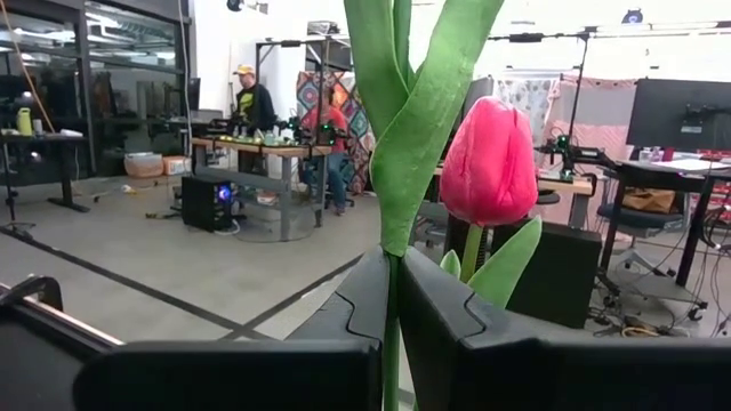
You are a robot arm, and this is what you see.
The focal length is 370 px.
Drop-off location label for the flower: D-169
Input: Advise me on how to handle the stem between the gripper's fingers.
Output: Hold it with a light, steady grip so the stem isn't crushed and the leaves don't bend or tear.
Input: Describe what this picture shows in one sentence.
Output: A black gripper holds a green stem with broad leaves in front of a pink tulip, with workbenches, equipment and people in a large workshop-like room behind.
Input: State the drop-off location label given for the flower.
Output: D-169
Input: Find the distance between the surface at (579,242) and the point at (392,171). Use m. Number only.
Output: 2.41
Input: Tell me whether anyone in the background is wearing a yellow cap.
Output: Yes, a person standing near a workbench at the back is wearing a yellow cap.
Input: Say whether the surface at (579,242) is located less than 4 m from the camera that shot this. (Y/N)
Output: Y
